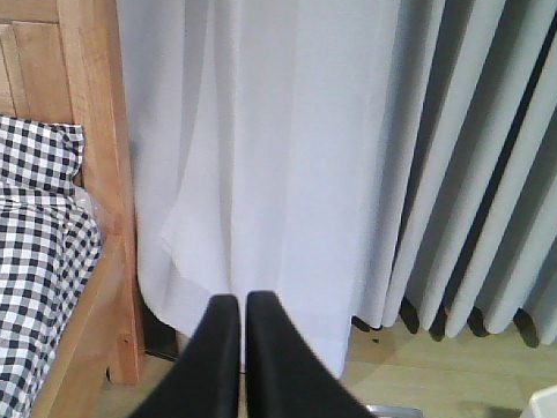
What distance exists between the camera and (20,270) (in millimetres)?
670

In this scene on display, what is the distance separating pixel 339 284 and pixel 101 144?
49.4 cm

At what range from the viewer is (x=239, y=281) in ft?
3.315

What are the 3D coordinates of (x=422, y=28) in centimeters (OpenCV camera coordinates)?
(22.9, -29.0, 92.7)

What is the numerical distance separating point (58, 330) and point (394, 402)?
763mm

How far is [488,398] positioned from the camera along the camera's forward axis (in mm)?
1252

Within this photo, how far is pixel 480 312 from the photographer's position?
1.415m

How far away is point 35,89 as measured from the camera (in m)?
0.806

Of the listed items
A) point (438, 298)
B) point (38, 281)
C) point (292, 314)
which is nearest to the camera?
point (38, 281)

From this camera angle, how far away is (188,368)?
0.087 m

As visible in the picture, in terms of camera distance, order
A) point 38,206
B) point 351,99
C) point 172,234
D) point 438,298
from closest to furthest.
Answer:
point 38,206, point 351,99, point 172,234, point 438,298

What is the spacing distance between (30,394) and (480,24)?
2.708 ft

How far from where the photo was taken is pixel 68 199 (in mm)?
821

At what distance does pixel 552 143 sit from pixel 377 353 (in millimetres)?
574

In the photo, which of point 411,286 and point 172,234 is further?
point 411,286

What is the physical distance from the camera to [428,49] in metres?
0.932

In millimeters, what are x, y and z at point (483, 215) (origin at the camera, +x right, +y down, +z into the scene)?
(404, 12, 1168)

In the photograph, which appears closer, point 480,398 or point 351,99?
point 351,99

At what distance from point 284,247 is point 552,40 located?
54.7 centimetres

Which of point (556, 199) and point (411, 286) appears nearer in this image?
point (556, 199)

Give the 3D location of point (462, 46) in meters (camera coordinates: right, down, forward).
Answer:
(0.295, -0.261, 0.937)

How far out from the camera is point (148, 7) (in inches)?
33.83

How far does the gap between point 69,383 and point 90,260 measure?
0.174 m
